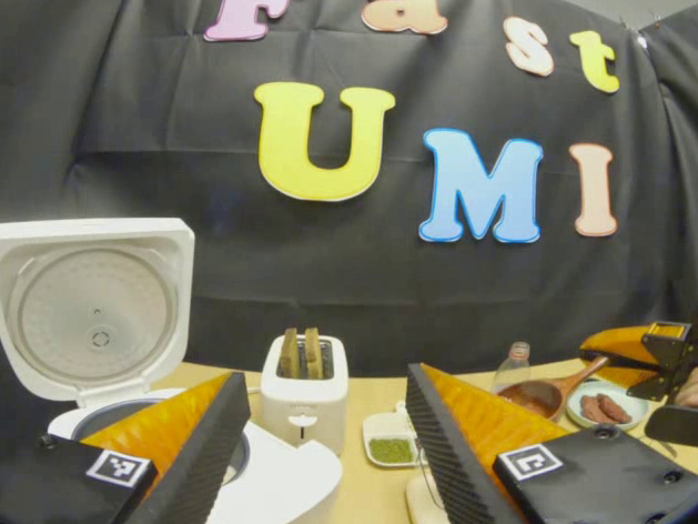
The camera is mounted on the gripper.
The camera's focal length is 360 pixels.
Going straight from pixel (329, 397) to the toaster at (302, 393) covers 1.6 in.
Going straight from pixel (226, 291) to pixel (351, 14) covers 37.6 in.
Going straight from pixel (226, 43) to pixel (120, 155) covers 18.2 in.
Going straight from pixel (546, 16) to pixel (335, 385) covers 53.6 in.
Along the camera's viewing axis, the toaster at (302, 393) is 19.6 in out.
